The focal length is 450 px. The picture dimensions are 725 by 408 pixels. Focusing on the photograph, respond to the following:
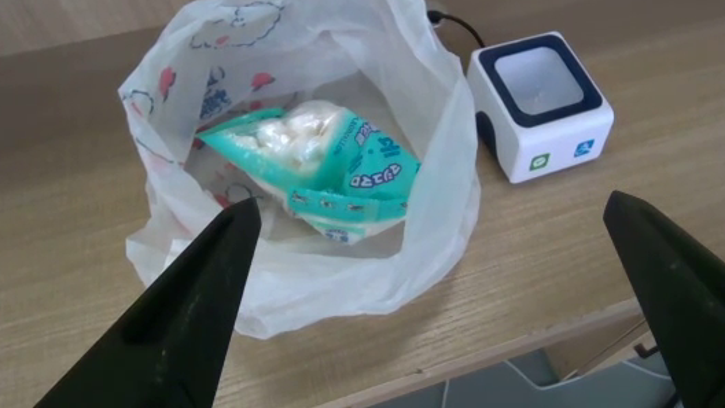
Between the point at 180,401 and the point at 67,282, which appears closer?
the point at 180,401

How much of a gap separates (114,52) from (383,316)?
0.424 metres

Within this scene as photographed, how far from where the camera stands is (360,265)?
0.252 m

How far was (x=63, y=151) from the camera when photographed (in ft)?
1.438

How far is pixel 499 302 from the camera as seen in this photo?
331mm

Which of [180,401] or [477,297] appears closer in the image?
[180,401]

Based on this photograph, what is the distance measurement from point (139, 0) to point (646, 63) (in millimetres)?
560

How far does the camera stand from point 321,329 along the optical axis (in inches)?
12.86

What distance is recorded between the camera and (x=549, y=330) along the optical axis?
0.321 m

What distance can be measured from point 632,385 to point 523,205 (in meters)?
0.869

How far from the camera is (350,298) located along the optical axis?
0.852 ft

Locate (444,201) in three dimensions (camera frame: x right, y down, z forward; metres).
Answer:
(0.054, -0.001, 0.288)

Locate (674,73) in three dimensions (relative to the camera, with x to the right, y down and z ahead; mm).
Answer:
(341, -142, 473)

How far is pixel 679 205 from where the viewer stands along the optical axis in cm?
37.3

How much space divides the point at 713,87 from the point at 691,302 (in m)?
0.505

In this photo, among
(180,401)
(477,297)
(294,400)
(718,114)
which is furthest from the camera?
(718,114)

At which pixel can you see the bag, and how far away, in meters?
(429,209), 0.280 meters

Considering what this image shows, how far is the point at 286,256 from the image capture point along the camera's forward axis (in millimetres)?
257
